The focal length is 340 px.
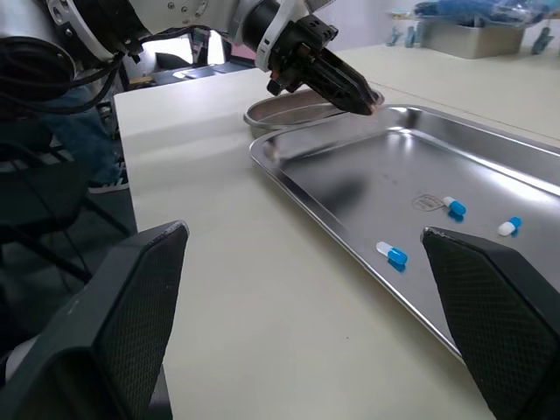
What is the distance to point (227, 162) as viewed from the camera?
13.81 inches

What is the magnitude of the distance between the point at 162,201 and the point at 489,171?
0.287 m

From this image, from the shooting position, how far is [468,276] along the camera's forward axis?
79 mm

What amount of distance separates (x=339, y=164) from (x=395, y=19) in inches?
24.54

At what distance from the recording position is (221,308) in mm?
196

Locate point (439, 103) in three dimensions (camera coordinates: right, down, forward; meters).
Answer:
(0.212, -0.145, 0.453)

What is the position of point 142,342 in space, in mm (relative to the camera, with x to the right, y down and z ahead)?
(-28, 27, 70)

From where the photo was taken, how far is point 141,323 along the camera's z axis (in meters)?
0.069

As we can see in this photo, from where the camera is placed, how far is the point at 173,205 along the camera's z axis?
11.58 inches

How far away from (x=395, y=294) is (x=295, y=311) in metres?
0.057

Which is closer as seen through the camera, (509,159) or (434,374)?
(434,374)

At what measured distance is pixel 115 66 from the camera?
300mm

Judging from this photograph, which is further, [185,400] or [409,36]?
[409,36]

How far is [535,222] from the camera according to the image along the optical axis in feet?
0.763

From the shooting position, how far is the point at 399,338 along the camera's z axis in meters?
0.170

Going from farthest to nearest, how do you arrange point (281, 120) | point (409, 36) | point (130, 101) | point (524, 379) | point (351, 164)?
point (409, 36)
point (130, 101)
point (281, 120)
point (351, 164)
point (524, 379)

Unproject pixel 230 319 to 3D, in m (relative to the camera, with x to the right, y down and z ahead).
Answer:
(-0.028, 0.060, 0.189)

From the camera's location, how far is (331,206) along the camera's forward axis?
10.58 inches

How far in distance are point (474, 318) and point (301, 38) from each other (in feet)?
0.887

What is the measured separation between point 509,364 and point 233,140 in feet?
1.197

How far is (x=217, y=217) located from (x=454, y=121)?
0.809 feet

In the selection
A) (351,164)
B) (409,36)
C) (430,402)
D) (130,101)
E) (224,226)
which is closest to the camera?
(430,402)

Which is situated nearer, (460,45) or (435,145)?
(435,145)
